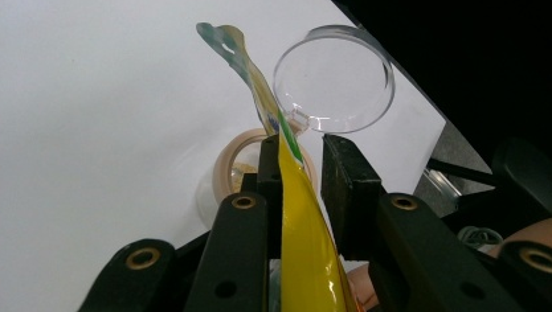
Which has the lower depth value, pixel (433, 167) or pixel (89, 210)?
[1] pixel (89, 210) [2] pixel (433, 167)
1
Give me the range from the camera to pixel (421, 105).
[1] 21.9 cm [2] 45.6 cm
2
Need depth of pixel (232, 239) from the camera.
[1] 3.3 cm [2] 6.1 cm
2
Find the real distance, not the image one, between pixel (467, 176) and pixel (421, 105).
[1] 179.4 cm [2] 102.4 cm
2
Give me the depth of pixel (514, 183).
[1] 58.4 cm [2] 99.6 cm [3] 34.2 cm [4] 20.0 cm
3
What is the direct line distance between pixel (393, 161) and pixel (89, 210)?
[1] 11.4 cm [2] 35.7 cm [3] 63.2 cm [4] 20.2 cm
2
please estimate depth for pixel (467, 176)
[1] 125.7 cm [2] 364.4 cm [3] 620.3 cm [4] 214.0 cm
1
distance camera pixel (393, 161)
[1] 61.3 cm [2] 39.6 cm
2
